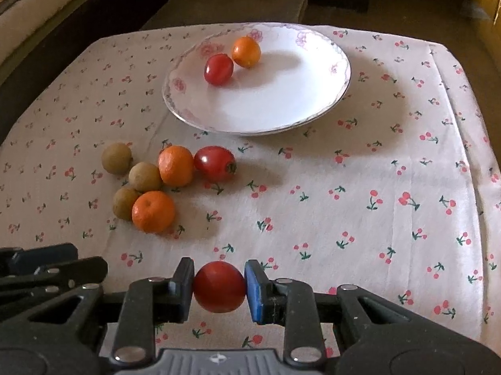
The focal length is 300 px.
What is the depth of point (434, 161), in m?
0.211
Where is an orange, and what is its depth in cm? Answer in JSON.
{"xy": [246, 52], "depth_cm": 29.4}
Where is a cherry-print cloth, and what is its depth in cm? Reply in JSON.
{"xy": [395, 198], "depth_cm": 20.7}
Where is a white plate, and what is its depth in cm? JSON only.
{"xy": [278, 110], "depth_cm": 27.2}
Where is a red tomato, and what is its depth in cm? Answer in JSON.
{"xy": [218, 69], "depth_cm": 29.2}
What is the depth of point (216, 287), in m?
0.126
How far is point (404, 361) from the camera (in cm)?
4.7
